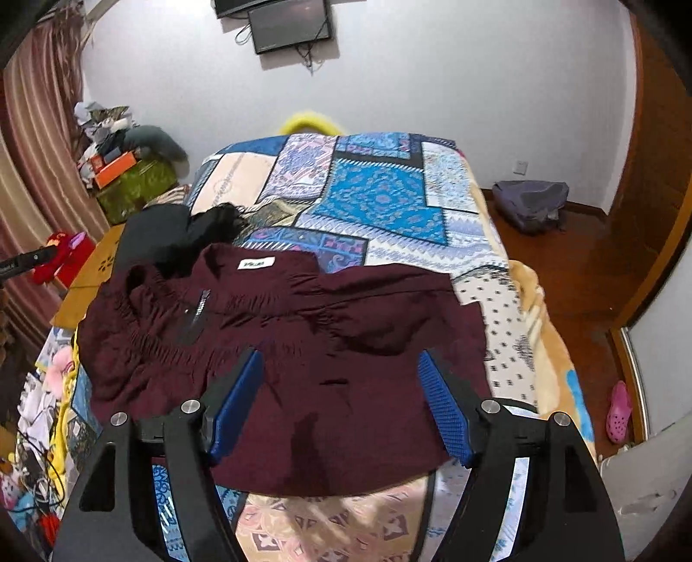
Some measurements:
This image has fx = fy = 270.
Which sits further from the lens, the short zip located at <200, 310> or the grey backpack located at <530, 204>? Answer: the grey backpack
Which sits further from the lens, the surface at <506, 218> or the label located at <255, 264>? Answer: the surface at <506, 218>
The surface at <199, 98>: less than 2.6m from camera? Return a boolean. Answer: true
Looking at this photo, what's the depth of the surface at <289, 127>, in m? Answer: 1.285m
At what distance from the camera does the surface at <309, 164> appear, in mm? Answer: 617mm
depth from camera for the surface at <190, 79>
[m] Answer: 1.024m
